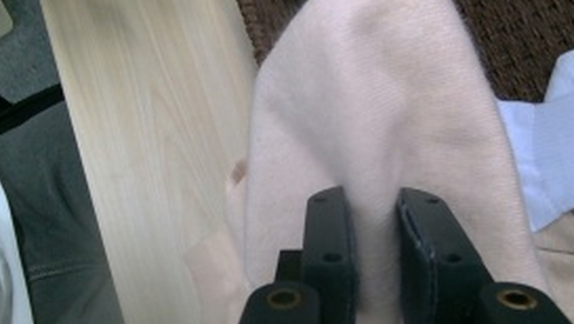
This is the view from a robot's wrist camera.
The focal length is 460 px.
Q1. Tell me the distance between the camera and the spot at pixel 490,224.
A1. Approximately 10.7 cm.

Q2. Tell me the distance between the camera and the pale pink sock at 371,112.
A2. Approximately 10.2 cm.

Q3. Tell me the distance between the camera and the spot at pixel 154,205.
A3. Approximately 33.7 cm.

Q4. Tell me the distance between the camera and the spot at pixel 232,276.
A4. Approximately 30.7 cm.

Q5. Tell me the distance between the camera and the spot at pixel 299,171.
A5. Approximately 13.5 cm.

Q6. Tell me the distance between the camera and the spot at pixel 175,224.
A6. Approximately 32.9 cm.

